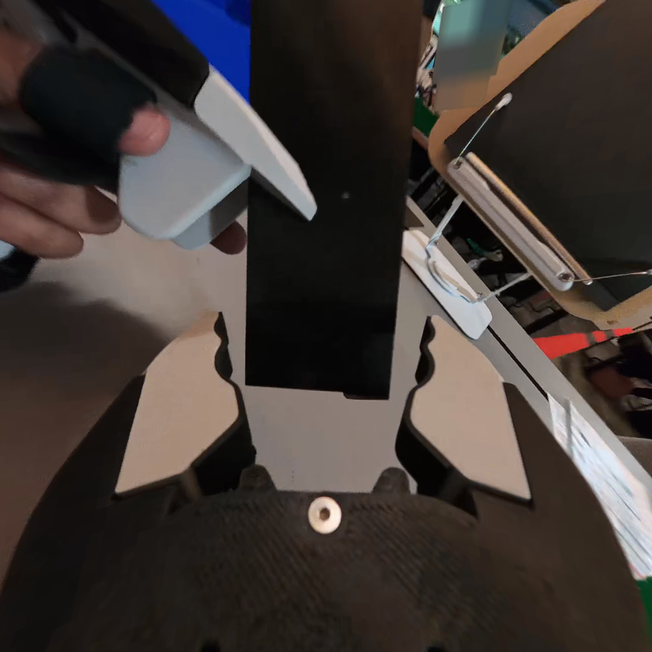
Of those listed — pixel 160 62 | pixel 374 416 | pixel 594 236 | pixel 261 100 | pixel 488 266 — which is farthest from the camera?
pixel 488 266

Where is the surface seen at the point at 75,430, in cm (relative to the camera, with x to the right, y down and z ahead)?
(-11.8, 4.9, 12.9)

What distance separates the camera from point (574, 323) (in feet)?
11.574

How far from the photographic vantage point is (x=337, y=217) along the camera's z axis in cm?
12.2

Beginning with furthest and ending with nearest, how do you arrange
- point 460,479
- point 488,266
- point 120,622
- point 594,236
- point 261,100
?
1. point 488,266
2. point 594,236
3. point 261,100
4. point 460,479
5. point 120,622

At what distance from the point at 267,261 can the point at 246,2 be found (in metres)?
0.528

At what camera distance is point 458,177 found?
358mm

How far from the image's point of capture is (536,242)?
32.0 centimetres

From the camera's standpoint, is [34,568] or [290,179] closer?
[34,568]

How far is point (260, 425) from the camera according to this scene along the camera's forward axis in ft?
0.582

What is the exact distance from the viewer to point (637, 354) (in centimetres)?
311.9

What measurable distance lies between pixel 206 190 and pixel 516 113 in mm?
423

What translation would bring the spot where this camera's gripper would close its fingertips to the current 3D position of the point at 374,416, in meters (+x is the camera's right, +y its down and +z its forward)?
(0.042, 0.085, 0.088)

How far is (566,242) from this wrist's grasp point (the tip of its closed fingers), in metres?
0.345

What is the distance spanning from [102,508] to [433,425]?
7.5 cm

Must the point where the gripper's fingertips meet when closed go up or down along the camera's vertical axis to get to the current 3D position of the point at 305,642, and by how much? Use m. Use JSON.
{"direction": "down", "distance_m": 0.050}

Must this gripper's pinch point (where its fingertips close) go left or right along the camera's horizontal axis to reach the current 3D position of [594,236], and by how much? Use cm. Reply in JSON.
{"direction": "right", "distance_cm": 30.6}

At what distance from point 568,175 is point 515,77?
0.141m

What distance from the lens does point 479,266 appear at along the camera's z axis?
318.3cm

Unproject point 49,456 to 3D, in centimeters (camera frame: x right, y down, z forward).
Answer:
(-12.2, 5.7, 12.0)

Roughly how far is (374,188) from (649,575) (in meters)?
0.566

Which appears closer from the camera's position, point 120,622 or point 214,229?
point 120,622

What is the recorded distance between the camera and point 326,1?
0.362ft

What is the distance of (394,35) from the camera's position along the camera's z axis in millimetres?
114

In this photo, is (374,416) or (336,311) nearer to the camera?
(336,311)

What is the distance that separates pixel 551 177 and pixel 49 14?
435 millimetres

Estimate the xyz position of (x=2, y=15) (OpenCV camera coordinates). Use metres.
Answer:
(-0.100, -0.096, 0.084)
